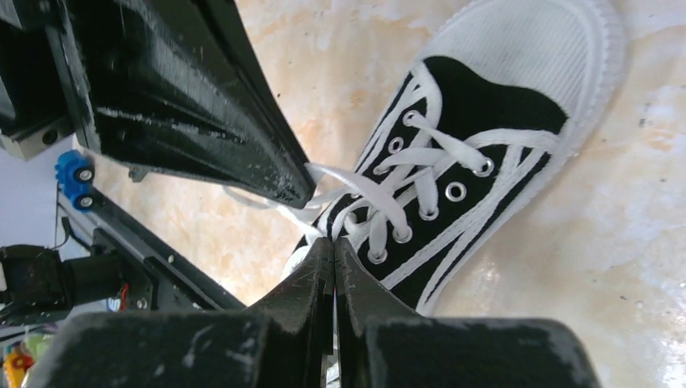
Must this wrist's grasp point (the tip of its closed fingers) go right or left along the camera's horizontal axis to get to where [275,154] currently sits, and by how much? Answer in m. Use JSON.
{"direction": "left", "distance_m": 0.021}

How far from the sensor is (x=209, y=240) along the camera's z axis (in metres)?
0.37

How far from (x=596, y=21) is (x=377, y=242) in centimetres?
12.2

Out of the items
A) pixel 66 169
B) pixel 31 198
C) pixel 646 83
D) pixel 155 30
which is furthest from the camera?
pixel 31 198

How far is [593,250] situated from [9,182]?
32.91 inches

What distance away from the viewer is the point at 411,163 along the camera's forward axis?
0.16 m

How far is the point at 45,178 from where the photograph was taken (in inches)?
25.48

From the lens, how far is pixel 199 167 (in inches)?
5.49

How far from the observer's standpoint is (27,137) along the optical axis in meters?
0.11

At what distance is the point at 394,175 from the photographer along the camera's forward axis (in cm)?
16.0

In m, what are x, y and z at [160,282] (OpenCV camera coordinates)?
(-0.229, 0.108, 0.436)

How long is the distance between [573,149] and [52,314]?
0.54 metres

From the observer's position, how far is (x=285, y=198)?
142 mm

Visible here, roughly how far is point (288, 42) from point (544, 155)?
218mm

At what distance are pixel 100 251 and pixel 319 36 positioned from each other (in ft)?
1.56

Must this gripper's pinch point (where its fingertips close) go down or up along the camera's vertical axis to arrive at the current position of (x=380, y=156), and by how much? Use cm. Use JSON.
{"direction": "up", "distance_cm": 4.0}

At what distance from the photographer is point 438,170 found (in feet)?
0.51

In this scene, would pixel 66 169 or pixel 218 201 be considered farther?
pixel 66 169

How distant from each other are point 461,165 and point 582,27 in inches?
2.69

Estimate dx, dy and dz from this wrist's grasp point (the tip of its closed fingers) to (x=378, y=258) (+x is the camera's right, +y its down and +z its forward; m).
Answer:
(0.020, 0.007, 0.008)

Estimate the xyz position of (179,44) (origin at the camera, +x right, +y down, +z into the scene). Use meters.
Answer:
(-0.048, -0.044, 0.101)

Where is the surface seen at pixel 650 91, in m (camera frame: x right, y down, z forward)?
(0.136, -0.046, 0.153)

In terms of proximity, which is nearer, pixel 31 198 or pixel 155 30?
pixel 155 30

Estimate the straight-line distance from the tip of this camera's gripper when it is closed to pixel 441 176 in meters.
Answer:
0.06

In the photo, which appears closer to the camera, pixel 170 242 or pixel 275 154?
pixel 275 154

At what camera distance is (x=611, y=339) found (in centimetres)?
16.7

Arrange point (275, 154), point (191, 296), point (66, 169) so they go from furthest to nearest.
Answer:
1. point (66, 169)
2. point (191, 296)
3. point (275, 154)
